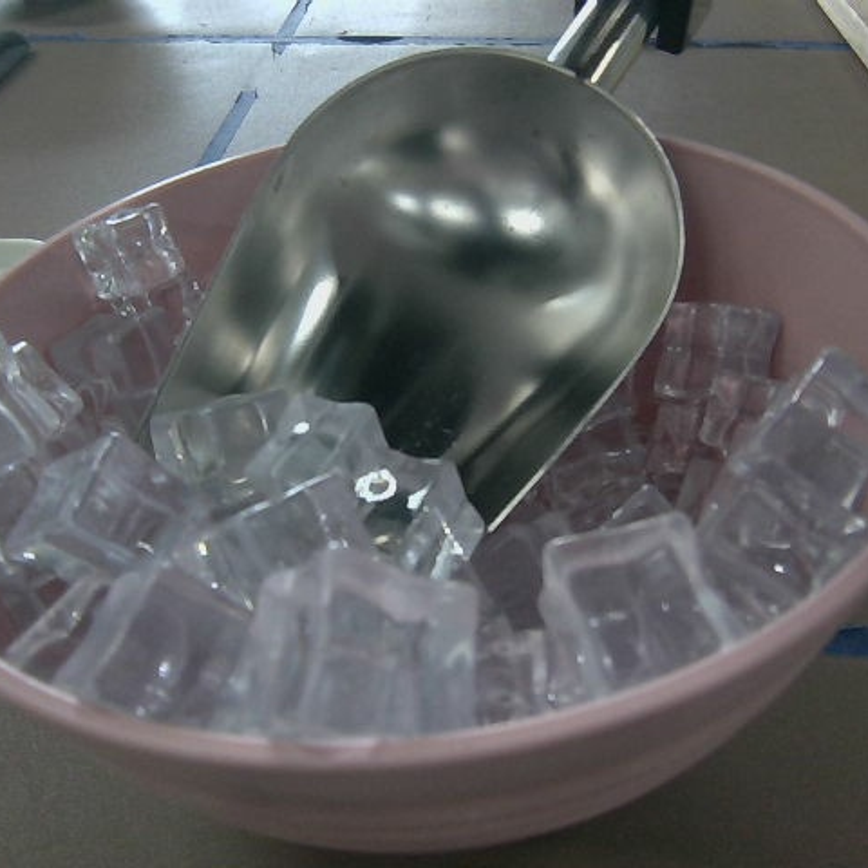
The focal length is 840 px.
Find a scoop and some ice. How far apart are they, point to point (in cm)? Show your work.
Scoop: at (452, 257), depth ~ 20.3 cm
Ice: at (364, 642), depth ~ 11.0 cm
Gap across the image ~ 7.1 cm
Depth gap = 20.3 - 11.0 = 9.3 cm
Straight-line distance = sqrt(gap across the image**2 + depth gap**2) = sqrt(7.1**2 + 9.3**2) = 11.7 cm
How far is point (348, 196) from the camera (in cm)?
20.5
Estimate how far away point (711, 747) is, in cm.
14.5
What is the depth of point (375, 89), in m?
0.202
